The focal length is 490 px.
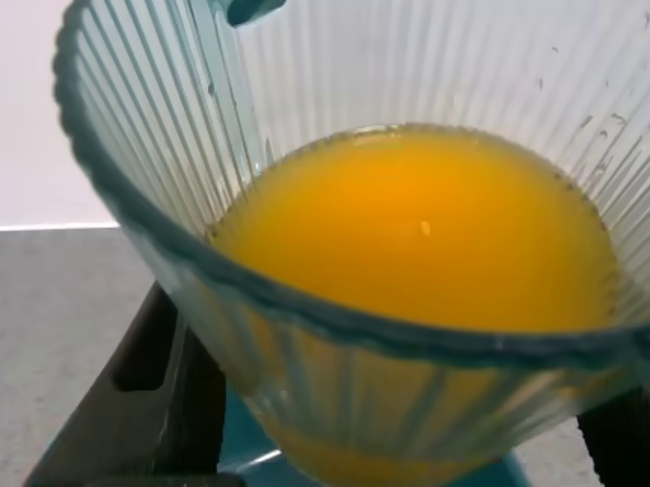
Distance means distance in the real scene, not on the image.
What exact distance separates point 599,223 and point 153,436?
99 millimetres

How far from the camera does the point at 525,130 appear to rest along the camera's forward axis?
4.75 inches

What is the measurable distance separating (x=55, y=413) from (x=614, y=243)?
1.202 feet

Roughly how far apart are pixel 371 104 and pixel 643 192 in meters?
0.068

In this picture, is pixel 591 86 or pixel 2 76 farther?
pixel 2 76

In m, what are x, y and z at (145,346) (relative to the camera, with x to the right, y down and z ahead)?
(-0.030, 0.017, 0.084)

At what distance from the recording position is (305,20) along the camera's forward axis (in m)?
0.115

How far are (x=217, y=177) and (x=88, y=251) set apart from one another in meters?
0.376

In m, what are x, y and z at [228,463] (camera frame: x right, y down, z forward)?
(-0.058, 0.132, 0.292)

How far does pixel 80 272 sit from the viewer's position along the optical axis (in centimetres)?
42.3

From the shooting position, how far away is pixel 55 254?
0.440m

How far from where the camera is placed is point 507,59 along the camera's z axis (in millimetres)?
117

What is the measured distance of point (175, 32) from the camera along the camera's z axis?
0.094 metres

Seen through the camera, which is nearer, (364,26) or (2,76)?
(364,26)

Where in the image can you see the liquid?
[420, 228]

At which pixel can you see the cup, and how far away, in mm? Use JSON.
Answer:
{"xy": [480, 85], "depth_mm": 123}

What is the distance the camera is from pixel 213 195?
0.362ft

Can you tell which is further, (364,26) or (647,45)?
(364,26)

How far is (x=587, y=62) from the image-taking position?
0.105m
